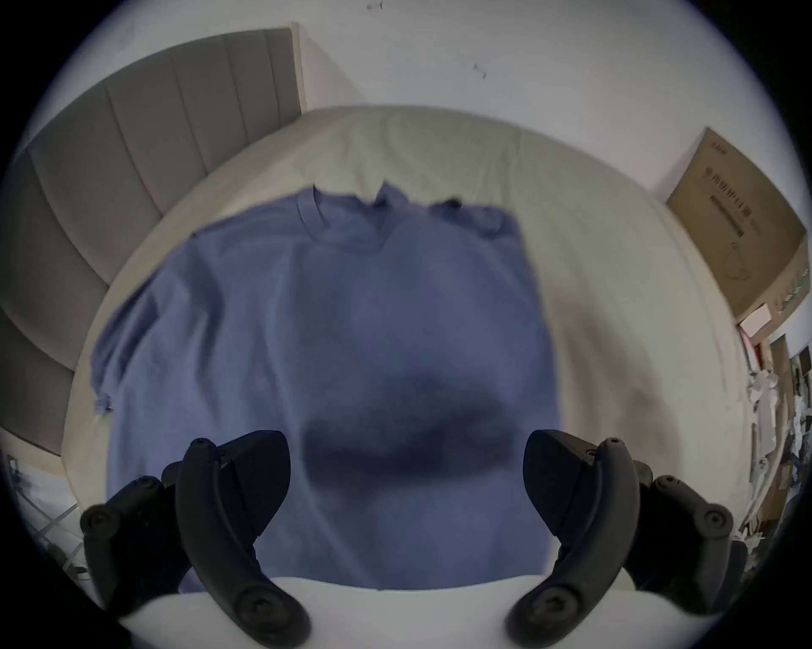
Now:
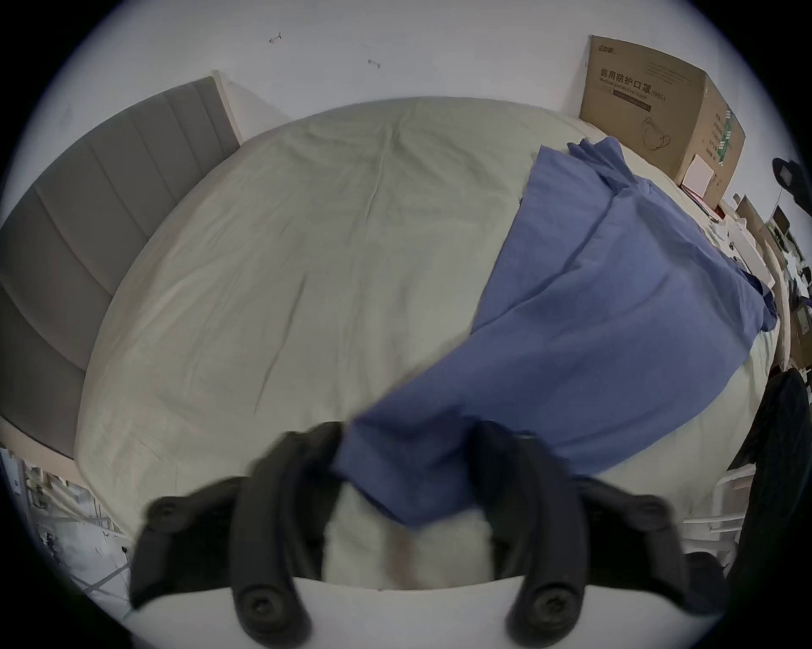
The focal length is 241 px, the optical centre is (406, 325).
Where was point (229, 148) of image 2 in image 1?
[288, 115]
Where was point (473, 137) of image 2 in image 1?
[611, 258]
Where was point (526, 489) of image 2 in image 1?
on the gripper
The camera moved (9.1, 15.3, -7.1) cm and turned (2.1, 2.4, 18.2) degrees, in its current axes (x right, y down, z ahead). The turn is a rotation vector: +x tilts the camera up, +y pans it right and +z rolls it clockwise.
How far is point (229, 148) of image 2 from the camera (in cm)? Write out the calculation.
Same point in image 1: (288, 115)
Lens distortion: too large to triangulate
Estimated depth ~ 55.1 cm
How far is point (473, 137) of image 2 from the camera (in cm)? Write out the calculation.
Same point in image 1: (611, 258)
Lens distortion: too large to triangulate
Estimated depth ~ 29.4 cm
